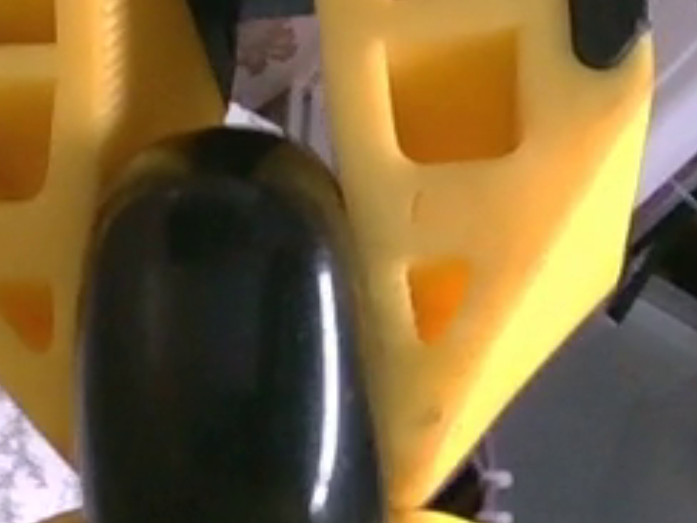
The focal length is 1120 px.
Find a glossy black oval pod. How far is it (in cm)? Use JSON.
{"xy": [224, 435], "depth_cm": 6.6}
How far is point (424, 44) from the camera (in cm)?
8.5
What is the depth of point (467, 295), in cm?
8.1
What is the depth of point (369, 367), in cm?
7.6
